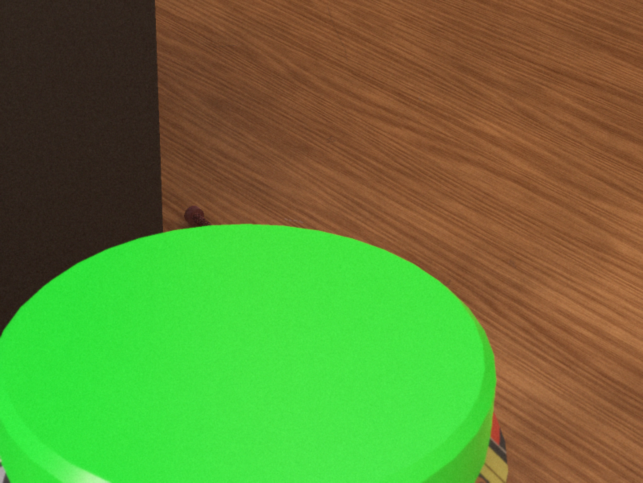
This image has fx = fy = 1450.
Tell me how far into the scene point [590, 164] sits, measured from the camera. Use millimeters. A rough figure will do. 497
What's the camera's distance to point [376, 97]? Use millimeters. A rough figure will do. 538
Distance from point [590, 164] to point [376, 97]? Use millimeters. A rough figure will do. 87
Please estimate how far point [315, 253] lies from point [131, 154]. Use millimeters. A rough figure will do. 112
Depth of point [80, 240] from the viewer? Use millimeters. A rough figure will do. 353
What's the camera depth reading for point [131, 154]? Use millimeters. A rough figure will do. 358
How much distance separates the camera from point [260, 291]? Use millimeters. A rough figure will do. 248
